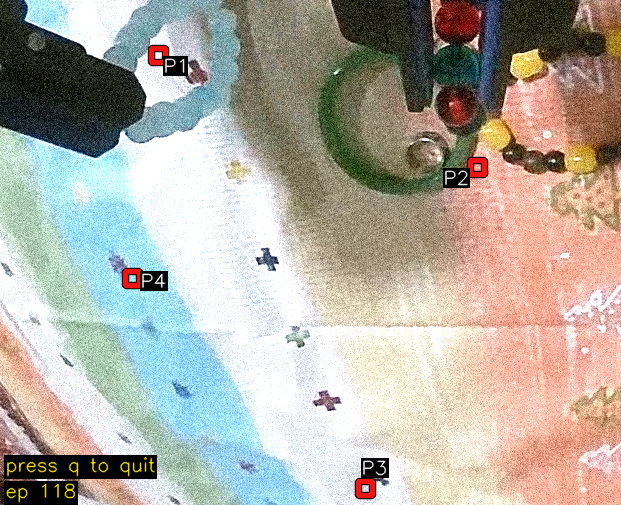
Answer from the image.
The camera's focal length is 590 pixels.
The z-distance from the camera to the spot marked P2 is 0.259 m.
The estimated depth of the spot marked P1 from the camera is 0.300 m.
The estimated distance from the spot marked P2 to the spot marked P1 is 0.180 m.
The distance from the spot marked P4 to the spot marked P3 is 0.253 m.
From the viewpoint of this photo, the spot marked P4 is 0.425 m away.
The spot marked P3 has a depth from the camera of 0.467 m.
